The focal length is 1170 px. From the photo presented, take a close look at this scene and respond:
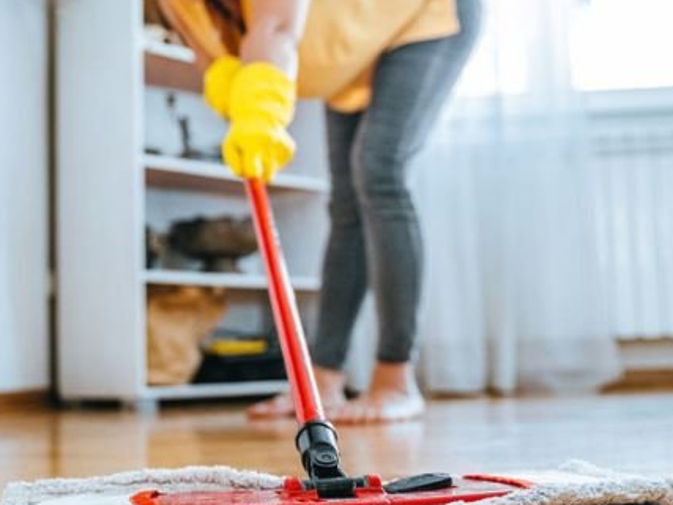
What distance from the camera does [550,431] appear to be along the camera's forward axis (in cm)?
140

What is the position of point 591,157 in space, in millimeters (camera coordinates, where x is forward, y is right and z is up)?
(2904, 629, 236)

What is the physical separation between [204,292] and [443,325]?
0.58 metres

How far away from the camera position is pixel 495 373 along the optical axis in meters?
2.78

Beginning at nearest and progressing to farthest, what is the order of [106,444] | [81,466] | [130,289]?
[81,466] → [106,444] → [130,289]

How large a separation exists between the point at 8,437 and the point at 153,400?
3.12 feet

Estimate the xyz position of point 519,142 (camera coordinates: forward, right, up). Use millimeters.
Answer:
(2826, 439, 264)

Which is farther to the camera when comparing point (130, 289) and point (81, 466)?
point (130, 289)

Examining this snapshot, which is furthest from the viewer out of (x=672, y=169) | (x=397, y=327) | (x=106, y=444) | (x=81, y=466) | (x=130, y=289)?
(x=672, y=169)

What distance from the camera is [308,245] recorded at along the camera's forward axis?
9.42ft

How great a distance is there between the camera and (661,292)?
2.87 metres

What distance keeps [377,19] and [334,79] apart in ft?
0.39

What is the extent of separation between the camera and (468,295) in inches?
110

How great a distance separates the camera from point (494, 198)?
2.83 m

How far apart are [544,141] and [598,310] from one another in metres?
0.42

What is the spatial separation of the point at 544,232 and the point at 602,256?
0.19m

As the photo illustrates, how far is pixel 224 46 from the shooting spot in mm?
1858

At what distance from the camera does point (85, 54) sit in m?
2.53

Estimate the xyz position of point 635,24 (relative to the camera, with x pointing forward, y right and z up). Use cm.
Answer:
(303, 77, 59)

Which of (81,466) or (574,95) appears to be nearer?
(81,466)

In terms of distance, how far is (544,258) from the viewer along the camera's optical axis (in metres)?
2.79

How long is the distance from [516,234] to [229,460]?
181 centimetres

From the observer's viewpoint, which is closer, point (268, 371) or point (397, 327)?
point (397, 327)
